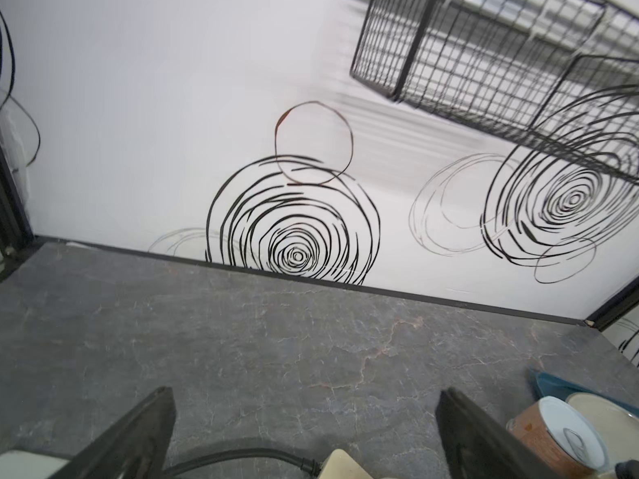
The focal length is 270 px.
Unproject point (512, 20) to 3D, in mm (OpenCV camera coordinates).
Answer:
(210, -225, 310)

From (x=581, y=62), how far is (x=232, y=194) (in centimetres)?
50.6

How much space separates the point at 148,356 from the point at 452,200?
19.86 inches

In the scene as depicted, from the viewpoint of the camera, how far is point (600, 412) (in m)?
0.438

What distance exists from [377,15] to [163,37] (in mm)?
252

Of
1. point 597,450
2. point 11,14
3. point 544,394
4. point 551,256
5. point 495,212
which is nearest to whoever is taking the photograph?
point 11,14

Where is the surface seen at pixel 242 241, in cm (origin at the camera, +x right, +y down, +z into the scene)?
(-13.7, 0.4, 47.8)

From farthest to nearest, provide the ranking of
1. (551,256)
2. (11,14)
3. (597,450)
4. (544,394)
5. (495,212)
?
1. (551,256)
2. (495,212)
3. (544,394)
4. (597,450)
5. (11,14)

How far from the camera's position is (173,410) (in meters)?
0.094

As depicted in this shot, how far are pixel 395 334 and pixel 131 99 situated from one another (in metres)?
0.503

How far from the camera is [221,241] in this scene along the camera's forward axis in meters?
0.471

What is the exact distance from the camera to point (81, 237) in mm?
427

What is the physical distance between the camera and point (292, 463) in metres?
0.273

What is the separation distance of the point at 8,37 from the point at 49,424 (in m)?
0.400

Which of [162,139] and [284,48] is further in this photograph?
[162,139]

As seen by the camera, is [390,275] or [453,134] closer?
[453,134]

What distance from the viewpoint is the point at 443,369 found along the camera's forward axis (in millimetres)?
431

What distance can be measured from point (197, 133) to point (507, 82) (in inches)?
16.66

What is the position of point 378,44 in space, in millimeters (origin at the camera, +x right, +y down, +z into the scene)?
(69, -216, 328)

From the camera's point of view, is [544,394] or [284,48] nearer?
[284,48]

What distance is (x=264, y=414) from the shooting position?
30.1cm

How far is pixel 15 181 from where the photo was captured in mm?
372

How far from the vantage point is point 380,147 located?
1.389ft
